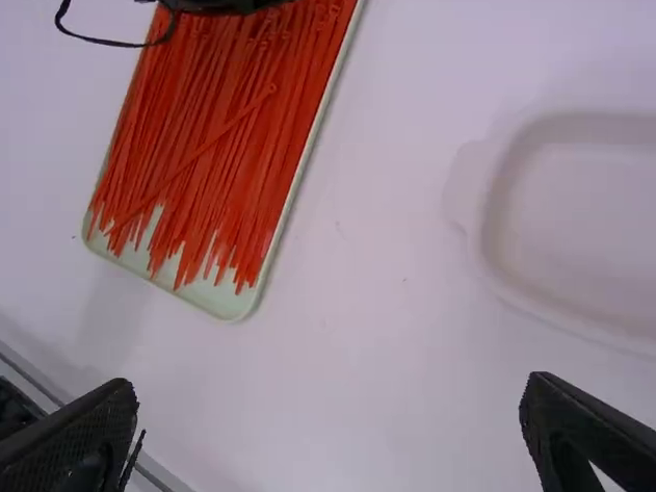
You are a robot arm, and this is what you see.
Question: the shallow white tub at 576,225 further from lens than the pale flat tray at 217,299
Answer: No.

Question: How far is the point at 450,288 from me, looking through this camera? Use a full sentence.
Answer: Relative to the camera, the point at 450,288 sits at a depth of 12.5 in.

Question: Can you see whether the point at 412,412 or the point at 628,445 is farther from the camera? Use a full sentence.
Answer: Out of the point at 412,412 and the point at 628,445, the one further from the camera is the point at 412,412.

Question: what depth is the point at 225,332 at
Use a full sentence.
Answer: The camera sees the point at 225,332 at a depth of 15.6 in.

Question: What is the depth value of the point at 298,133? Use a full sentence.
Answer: The depth of the point at 298,133 is 14.9 in.

